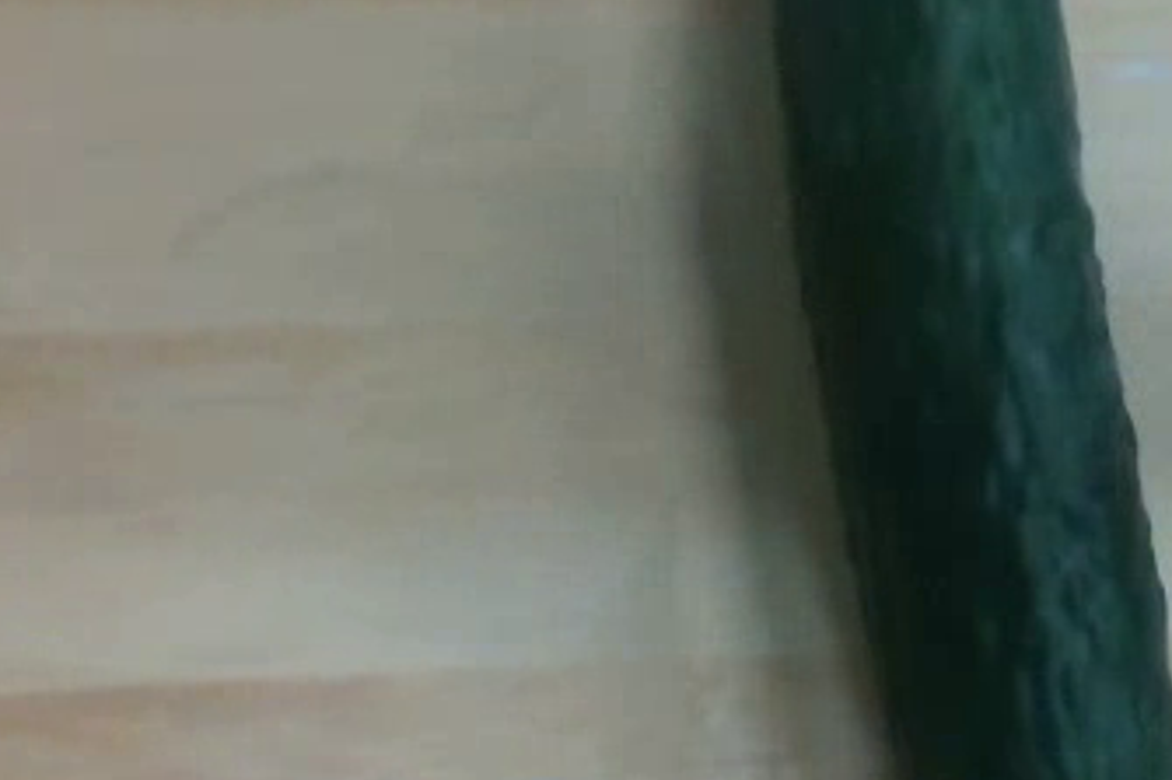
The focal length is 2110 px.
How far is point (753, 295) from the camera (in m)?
0.295
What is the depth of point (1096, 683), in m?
0.250
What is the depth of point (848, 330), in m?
0.266
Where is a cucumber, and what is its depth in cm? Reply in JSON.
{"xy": [953, 288], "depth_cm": 25.7}
